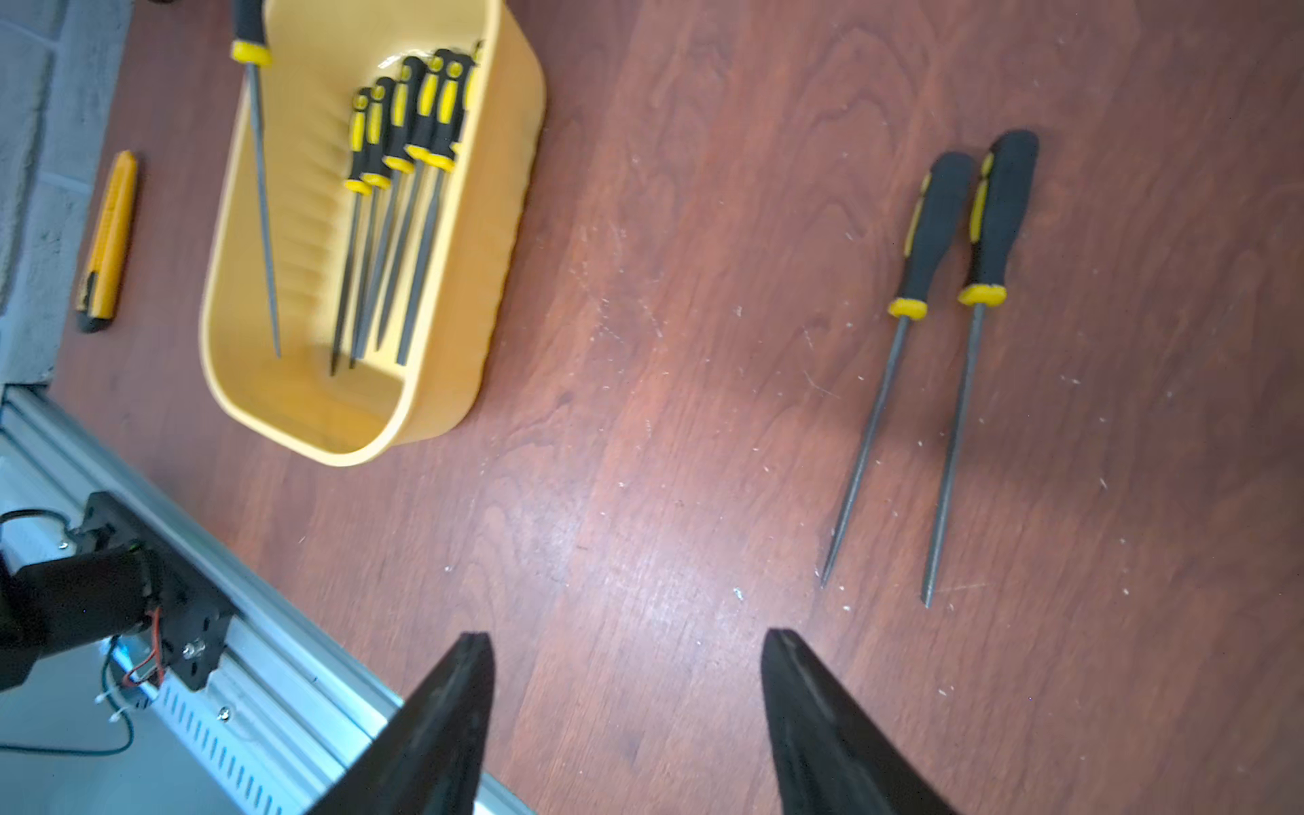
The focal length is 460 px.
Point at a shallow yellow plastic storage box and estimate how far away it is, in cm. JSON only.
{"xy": [369, 409], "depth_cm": 29.1}
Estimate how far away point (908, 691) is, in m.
0.193
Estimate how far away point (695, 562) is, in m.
0.224
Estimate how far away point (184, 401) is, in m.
0.375
